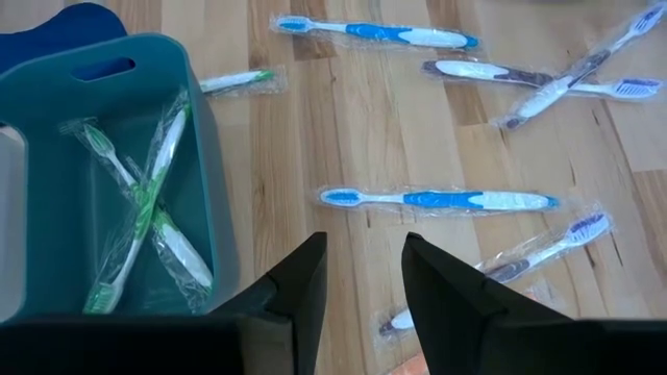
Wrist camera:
Prompt: If I poke the green toothbrush at (105, 295) on its right side, will it slide toward the centre of the photo?
Response: No

Prompt: Would a person facing the camera see the blue toothbrush at (422, 36) to the left of the green toothbrush at (105, 295)?
Response: Yes

Prompt: Tearing strips off a print of this image starting at its top, which of the green toothbrush at (105, 295) or the blue toothbrush at (422, 36) is torn away first?
Response: The blue toothbrush

